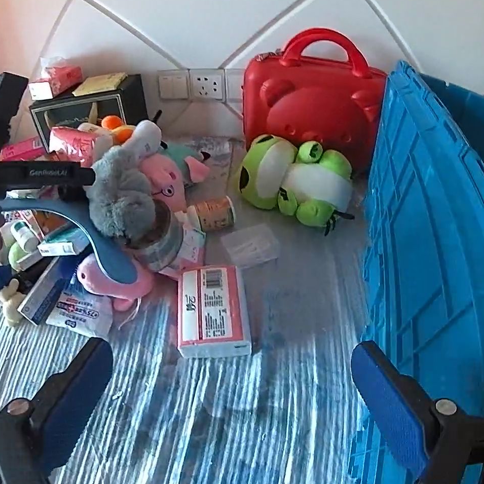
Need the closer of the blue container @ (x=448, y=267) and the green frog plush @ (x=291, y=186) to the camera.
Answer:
The blue container
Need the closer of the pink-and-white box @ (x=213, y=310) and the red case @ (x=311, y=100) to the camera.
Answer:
The pink-and-white box
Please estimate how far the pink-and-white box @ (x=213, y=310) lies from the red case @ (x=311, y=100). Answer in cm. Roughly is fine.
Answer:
Approx. 40 cm
